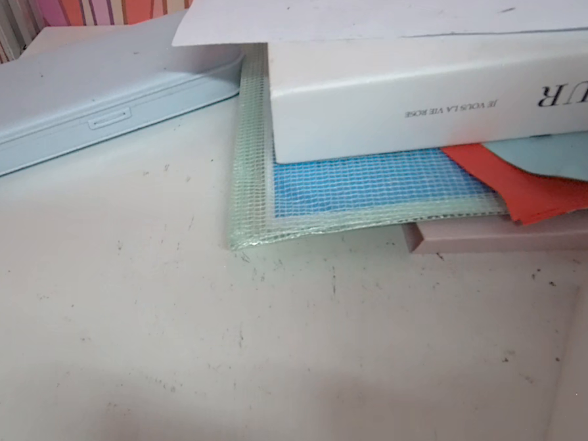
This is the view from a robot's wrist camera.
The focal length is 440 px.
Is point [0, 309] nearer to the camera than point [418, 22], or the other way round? Point [0, 309] is closest.
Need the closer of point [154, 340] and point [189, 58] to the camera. Point [154, 340], by the look of it.
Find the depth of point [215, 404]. I'd say 17.3 centimeters.
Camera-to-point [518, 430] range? Maybe 17.7 centimeters.
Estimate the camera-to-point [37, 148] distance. Somewhere near 25.6 centimeters.
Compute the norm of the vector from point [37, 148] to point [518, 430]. Around 27.9 centimeters, point to point.
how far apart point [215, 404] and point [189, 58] I'd say 20.9 centimeters.
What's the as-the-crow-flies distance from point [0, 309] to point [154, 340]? 8.5 centimeters or so.
